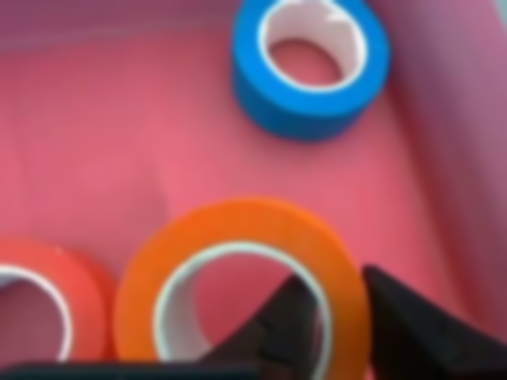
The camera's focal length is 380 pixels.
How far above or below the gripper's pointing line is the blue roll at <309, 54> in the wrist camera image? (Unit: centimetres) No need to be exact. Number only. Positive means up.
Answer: 6
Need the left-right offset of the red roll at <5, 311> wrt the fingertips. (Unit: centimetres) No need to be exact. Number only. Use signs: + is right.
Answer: -11
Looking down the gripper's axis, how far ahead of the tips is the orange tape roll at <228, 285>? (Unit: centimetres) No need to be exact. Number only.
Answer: 4
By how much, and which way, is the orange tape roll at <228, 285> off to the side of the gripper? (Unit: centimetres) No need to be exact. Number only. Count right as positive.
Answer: -4
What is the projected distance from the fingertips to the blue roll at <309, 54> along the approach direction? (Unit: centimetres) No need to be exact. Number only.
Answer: 10
